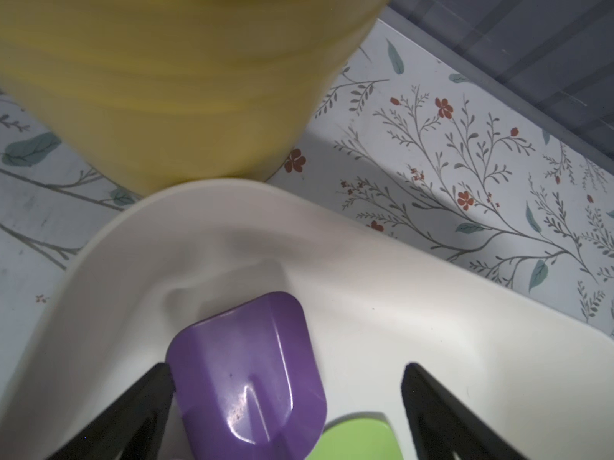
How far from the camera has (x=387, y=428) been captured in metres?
0.168

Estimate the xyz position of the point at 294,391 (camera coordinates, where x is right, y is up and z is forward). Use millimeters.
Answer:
(-8, -83, 142)

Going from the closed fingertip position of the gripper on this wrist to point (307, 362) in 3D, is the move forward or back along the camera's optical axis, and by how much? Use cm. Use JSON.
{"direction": "forward", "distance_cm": 5.3}

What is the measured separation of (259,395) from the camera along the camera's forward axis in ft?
0.432

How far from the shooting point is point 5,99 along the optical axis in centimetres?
12.5

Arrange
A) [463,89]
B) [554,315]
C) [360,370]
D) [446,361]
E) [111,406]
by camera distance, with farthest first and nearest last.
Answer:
1. [463,89]
2. [446,361]
3. [360,370]
4. [554,315]
5. [111,406]

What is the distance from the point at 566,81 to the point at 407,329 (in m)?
0.287

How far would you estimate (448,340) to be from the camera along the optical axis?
0.195 meters

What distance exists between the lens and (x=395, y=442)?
168 millimetres

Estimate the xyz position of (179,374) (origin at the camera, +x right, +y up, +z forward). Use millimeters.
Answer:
(-62, -66, 120)

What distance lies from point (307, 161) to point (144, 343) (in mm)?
141

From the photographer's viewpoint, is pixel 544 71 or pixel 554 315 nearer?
pixel 554 315

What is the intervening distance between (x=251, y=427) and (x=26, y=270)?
0.136 m

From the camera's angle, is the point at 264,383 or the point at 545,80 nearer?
the point at 264,383

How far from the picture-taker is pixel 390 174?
0.664 feet

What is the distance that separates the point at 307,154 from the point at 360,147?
0.143 feet

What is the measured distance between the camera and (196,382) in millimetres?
121

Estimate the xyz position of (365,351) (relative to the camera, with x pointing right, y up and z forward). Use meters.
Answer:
(0.037, -0.074, 0.172)

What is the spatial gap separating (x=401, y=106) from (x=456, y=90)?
0.063 meters

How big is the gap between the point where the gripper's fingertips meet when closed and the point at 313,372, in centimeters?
6.1

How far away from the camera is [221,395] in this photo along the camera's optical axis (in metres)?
0.124

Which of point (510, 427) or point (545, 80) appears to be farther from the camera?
point (545, 80)

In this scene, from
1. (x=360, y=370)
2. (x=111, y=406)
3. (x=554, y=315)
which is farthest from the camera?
(x=360, y=370)

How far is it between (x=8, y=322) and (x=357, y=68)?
26.3 centimetres

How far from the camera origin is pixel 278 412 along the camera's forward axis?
0.444ft

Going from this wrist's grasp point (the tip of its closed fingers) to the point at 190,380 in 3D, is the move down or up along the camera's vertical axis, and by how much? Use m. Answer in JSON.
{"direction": "down", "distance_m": 0.018}

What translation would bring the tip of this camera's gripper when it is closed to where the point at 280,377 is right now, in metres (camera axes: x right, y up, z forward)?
(-0.007, -0.024, 0.043)
